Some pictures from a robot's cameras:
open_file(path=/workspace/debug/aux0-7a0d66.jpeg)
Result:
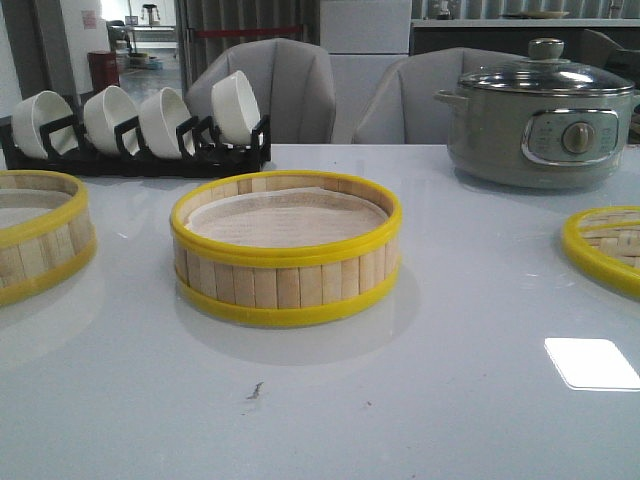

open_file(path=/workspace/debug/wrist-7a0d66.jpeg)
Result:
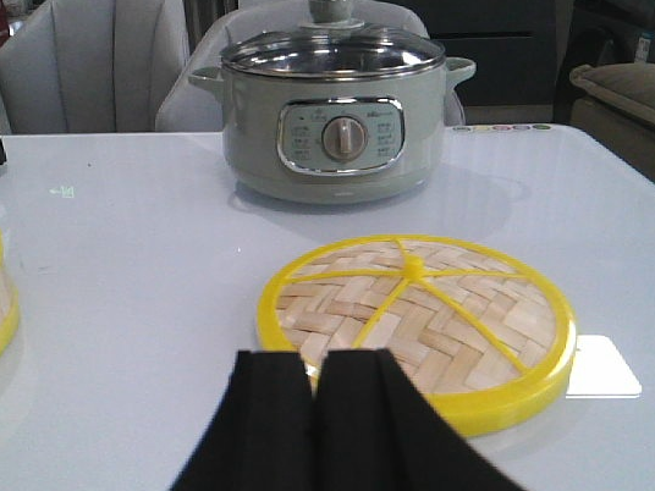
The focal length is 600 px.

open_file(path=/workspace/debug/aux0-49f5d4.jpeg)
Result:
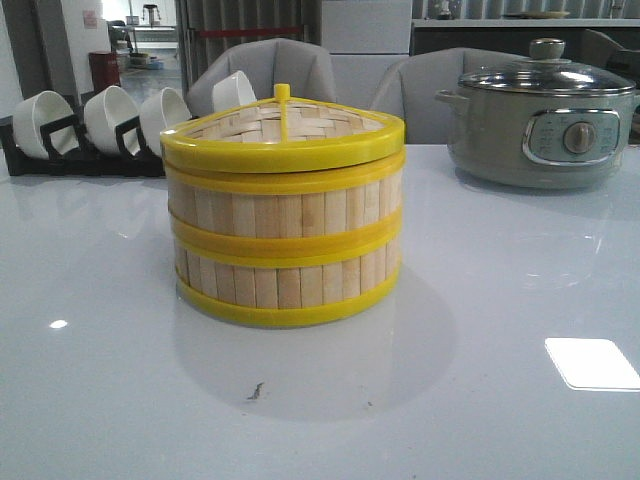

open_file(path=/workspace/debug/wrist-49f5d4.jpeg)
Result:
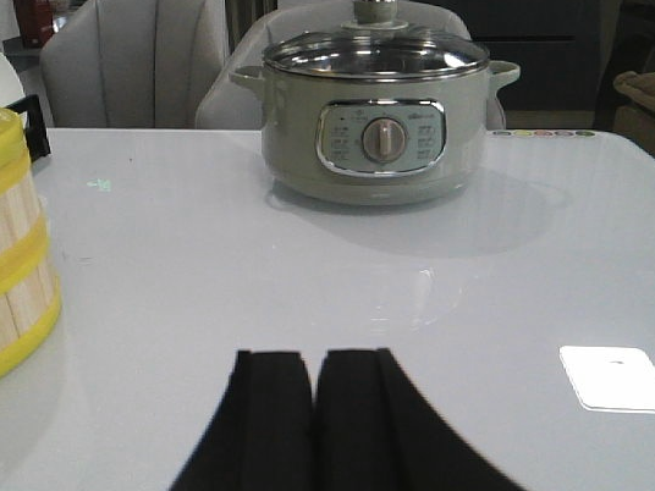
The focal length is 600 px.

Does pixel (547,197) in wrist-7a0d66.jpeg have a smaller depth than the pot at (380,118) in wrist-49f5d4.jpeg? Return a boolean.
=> False
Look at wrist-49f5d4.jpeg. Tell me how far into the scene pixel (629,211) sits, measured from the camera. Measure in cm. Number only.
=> 62.5
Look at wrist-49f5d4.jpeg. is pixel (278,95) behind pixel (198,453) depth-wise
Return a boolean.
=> True
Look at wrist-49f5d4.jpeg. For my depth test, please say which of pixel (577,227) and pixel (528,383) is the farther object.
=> pixel (577,227)
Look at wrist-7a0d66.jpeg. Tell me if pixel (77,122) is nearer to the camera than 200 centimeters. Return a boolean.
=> True
